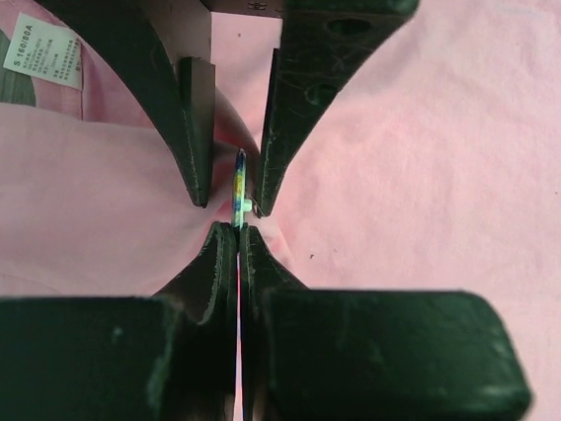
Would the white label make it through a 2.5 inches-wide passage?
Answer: yes
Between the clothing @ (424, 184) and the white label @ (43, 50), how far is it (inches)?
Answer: 9.7
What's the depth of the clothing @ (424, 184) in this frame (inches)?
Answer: 10.2
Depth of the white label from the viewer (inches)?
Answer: 8.3
